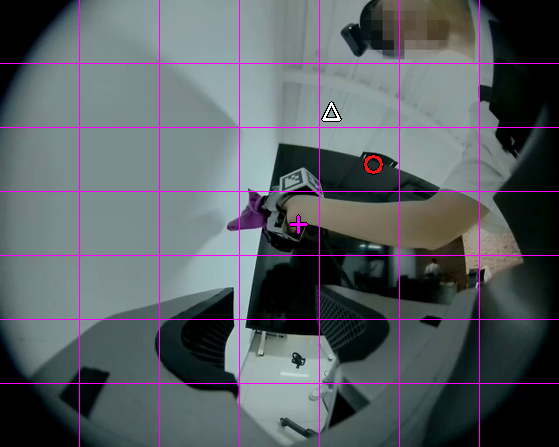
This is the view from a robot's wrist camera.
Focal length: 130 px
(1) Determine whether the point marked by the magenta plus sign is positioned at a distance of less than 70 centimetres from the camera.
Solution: Yes.
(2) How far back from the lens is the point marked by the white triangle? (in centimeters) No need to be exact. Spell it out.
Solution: One hundred thirty centimetres.
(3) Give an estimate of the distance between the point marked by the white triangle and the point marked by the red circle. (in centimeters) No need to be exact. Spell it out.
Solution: One hundred thirty-six centimetres.
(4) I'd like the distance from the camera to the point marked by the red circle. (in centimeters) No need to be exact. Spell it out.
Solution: Fifty-four centimetres.
